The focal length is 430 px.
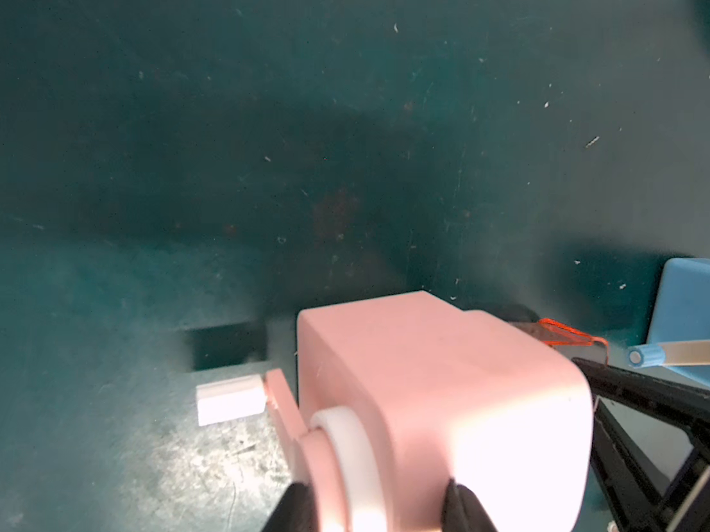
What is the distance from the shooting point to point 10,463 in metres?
0.130

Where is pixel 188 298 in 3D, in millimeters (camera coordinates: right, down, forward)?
(-52, 10, 140)

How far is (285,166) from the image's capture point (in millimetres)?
143

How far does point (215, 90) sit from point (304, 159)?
0.032 m

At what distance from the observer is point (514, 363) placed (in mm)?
103

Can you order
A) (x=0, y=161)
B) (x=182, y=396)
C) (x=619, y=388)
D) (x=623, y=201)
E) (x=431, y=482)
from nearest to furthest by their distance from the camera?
(x=431, y=482) → (x=0, y=161) → (x=182, y=396) → (x=619, y=388) → (x=623, y=201)

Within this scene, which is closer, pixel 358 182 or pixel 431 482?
pixel 431 482

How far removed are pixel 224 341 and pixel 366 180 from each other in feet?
0.234

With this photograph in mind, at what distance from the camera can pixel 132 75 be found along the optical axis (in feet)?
0.404

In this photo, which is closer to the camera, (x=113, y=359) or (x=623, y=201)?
(x=113, y=359)

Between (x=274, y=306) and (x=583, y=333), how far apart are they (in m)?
0.158

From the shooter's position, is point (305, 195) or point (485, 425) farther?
point (305, 195)

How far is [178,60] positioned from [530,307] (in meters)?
0.168

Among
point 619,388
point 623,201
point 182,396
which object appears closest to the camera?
point 182,396

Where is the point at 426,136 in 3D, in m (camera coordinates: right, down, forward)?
(0.027, -0.045, 0.161)

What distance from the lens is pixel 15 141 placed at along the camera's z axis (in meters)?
0.117

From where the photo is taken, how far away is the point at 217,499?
0.157 meters

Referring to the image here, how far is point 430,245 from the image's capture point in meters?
0.170

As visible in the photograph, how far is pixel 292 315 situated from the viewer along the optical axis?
0.505ft

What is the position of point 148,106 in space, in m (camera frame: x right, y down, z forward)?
(-0.058, -0.042, 0.126)

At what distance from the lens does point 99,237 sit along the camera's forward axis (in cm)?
12.8

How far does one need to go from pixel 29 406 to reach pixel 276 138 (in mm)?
103

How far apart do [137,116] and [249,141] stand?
31mm
